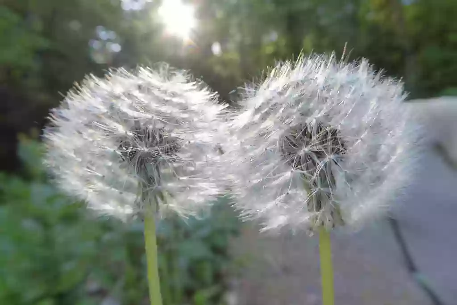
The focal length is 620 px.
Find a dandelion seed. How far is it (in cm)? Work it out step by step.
Pixel: (320, 145)
Endpoints: (234, 187), (404, 106)
Span in the image = √((404 − 234)² + (187 − 106)²) = 188 px
Actual span ≈ 4.2 cm
Distance = focal length × actual span ÷ span in the image = 620 × 4.2 ÷ 188 = 13.9 cm
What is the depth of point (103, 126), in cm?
14.2
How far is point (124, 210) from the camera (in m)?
0.141
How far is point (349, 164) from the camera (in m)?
0.134
